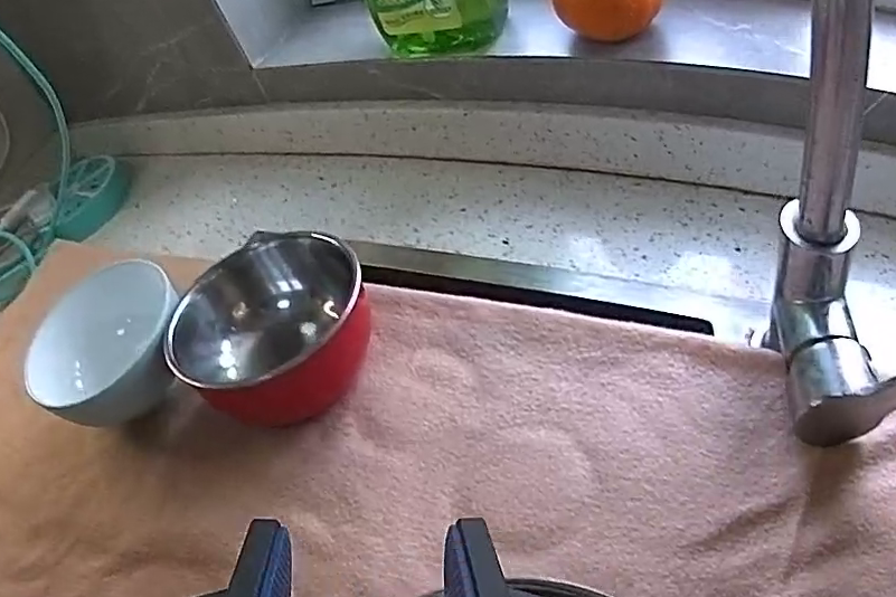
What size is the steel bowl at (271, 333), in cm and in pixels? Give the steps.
Actual size ≈ 11.0 cm
Opposite edges: (215, 406), (342, 243)
Apparent size = √((342 − 215)² + (406 − 243)²) = 207 px
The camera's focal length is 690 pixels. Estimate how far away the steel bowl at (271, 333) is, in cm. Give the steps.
Depth = focal length × actual size / apparent size = 690 × 11.0 / 207 = 36.7 cm
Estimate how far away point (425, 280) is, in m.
0.450
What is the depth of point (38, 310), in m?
0.533
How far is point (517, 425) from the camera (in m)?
0.322
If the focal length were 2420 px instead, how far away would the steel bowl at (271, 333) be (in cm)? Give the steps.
Depth = focal length × actual size / apparent size = 2420 × 11.0 / 207 = 128.6 cm
